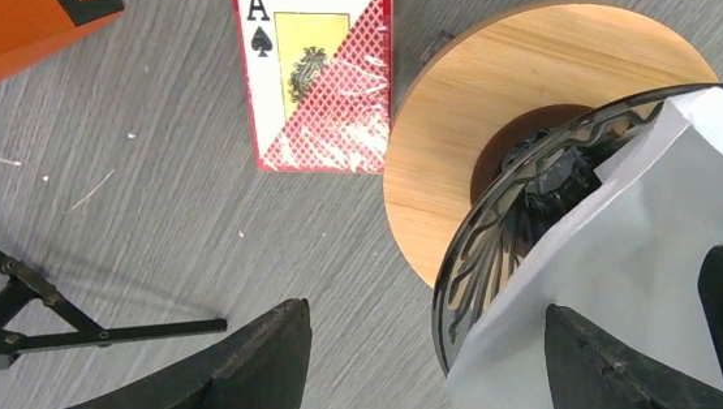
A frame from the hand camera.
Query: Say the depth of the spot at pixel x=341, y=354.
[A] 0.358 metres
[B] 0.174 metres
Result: A
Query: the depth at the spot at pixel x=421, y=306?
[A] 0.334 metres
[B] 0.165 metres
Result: A
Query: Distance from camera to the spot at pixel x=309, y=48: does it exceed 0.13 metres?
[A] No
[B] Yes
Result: B
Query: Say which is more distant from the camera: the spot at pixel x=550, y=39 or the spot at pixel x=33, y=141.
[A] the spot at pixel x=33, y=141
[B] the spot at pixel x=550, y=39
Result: A
